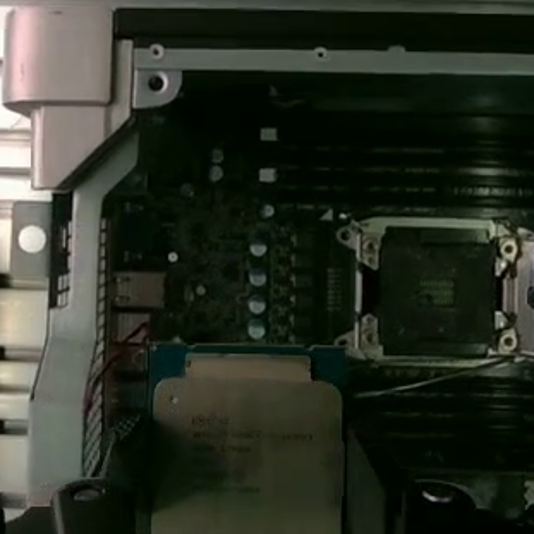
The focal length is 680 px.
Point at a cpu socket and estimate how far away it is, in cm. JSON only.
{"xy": [424, 292], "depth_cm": 34.6}
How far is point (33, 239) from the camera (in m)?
0.22
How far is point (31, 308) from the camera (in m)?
0.38
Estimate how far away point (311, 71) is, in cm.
20.7
